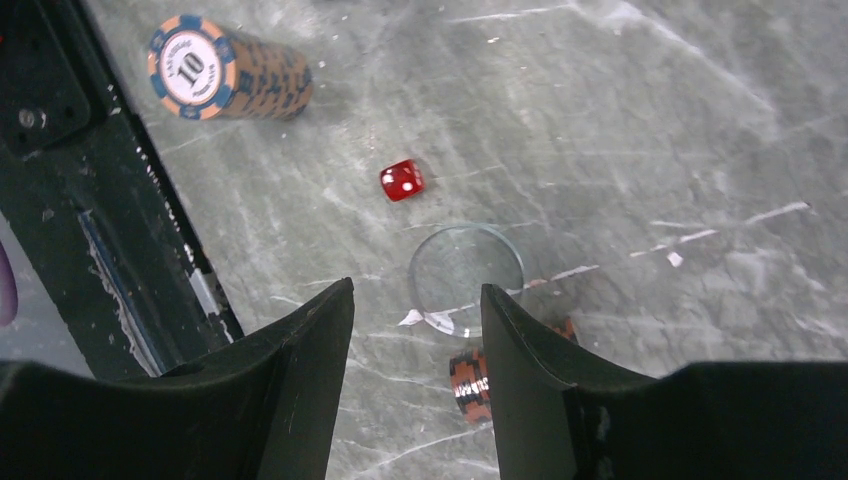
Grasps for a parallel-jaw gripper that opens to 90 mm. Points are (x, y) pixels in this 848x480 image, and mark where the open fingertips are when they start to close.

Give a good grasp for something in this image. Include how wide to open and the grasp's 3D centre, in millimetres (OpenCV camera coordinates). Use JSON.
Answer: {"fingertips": [[372, 194], [439, 163]], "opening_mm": 40, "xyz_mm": [-14, -31, 231]}

